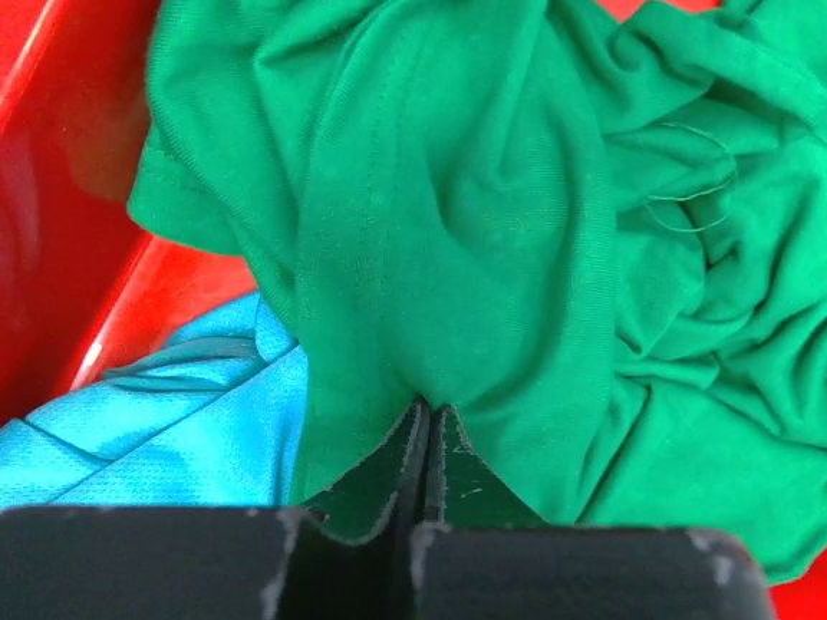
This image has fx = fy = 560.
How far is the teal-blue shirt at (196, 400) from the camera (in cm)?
15.1
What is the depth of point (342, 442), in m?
0.141
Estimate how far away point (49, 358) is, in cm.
15.5
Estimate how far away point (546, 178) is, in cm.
13.2
